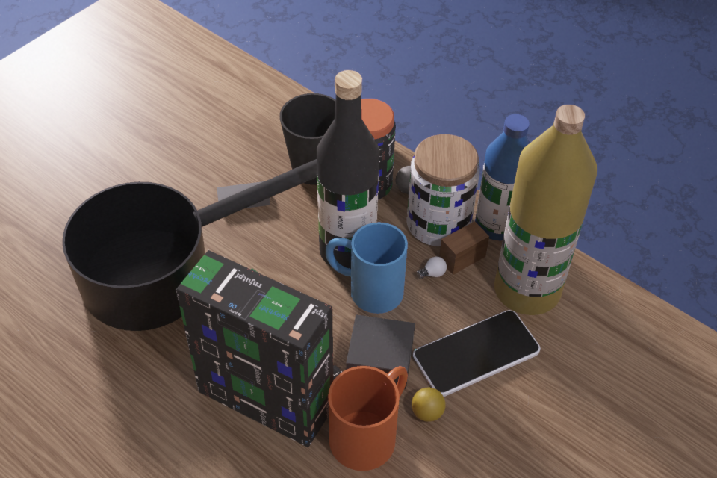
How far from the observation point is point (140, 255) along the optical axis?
1310 mm

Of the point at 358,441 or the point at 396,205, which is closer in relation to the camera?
the point at 358,441

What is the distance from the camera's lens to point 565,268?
1.206 metres

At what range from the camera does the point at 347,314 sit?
125.9cm

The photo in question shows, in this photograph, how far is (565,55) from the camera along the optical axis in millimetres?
2533

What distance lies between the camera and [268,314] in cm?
100.3

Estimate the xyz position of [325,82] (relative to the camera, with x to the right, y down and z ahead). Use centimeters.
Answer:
(-8.3, -39.0, 245.7)

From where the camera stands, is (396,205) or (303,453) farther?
(396,205)

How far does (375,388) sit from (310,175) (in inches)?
11.65

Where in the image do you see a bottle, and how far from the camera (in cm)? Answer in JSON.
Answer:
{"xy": [546, 215], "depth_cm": 111.2}

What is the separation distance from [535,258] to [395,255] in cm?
18.5

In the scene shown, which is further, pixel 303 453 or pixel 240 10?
pixel 240 10

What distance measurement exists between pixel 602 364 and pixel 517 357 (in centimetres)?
10.6

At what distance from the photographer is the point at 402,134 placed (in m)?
2.344

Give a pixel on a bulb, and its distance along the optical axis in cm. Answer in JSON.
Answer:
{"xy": [433, 268], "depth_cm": 128.0}

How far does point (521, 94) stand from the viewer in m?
2.438

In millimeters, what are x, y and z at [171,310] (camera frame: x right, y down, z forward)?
(-233, 89, 1228)

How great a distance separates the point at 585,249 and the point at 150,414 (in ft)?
4.036

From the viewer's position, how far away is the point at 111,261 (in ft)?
4.276
